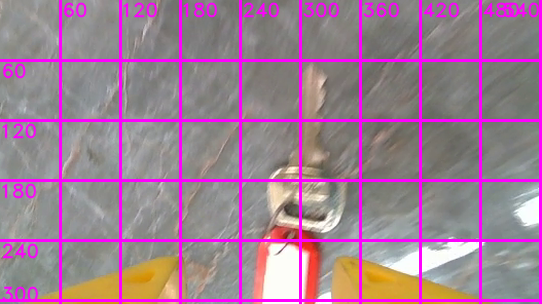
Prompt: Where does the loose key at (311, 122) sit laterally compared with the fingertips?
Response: About 17 mm to the right.

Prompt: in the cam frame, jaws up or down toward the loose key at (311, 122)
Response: Up, in the image.

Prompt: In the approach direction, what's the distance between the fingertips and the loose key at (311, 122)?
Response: The loose key at (311, 122): 49 mm.

